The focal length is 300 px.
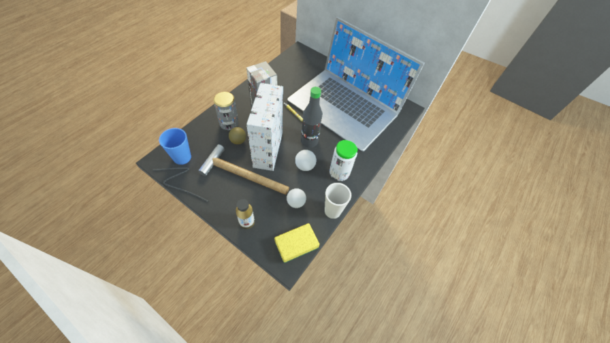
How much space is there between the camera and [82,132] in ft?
6.644

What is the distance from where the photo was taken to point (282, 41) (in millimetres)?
1932

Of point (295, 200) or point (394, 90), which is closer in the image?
point (295, 200)

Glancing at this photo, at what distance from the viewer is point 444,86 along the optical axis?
8.204 feet

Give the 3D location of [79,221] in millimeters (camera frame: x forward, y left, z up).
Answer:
(1702, 1260, -279)

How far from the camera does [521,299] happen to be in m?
1.632

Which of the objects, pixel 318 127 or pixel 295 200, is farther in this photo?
pixel 318 127

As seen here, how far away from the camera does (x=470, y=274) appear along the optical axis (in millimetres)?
1685

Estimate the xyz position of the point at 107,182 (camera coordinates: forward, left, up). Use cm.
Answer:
(184.0, 119.0, -6.8)

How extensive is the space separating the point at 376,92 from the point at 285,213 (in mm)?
582

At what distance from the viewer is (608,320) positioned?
160.1 cm

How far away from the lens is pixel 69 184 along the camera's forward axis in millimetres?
1817

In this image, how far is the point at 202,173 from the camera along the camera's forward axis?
0.943 m

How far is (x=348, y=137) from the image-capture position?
3.476 feet

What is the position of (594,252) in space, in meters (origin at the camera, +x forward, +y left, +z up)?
(1.802, -1.713, -0.481)

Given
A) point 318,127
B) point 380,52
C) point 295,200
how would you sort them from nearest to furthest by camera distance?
point 295,200
point 318,127
point 380,52

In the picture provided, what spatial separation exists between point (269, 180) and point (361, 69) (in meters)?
0.550

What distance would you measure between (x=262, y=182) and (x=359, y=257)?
3.231ft

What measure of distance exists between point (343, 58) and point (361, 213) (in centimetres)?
99.0

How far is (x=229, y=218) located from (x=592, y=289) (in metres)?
2.045

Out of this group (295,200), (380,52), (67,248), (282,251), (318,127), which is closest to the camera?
(282,251)

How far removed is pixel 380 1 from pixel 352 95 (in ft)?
1.058
